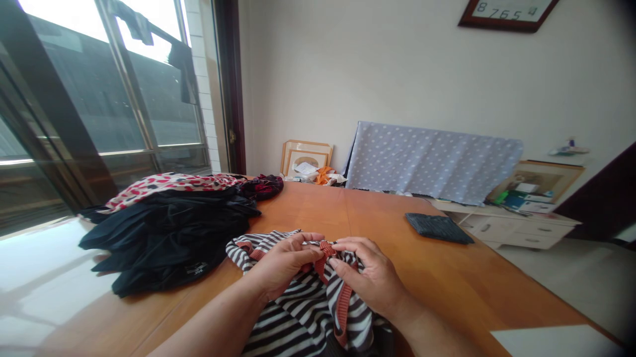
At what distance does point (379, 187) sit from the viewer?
1485 millimetres

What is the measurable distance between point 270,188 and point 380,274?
57.1 centimetres

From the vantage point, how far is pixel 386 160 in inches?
53.32

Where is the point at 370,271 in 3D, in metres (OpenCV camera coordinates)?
(0.076, 0.176, 0.237)

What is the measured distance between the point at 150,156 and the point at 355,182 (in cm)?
272.9

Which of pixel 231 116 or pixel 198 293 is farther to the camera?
pixel 231 116

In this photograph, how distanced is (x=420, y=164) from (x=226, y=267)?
152.7 cm

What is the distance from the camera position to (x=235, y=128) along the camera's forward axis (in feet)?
4.15

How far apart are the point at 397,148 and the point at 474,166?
699 mm

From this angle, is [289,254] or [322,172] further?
[322,172]

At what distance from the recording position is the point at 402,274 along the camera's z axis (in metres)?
0.36

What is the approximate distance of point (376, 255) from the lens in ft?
0.81

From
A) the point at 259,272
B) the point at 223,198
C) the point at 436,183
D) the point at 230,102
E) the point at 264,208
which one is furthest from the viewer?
the point at 436,183

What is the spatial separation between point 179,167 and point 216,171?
1.248ft

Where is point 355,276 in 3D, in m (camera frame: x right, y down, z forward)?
(0.052, 0.180, 0.231)

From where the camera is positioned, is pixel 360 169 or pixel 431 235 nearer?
pixel 431 235

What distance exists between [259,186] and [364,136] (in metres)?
0.98

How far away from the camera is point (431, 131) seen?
3.914 ft

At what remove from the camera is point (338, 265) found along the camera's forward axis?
251 mm

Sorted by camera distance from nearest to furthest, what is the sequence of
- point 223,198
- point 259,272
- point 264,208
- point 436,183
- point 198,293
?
point 259,272
point 198,293
point 223,198
point 264,208
point 436,183

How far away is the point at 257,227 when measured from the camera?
1.513 feet

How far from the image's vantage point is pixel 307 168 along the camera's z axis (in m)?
1.51

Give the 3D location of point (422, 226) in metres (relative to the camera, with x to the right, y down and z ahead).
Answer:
(0.347, 0.195, 0.535)
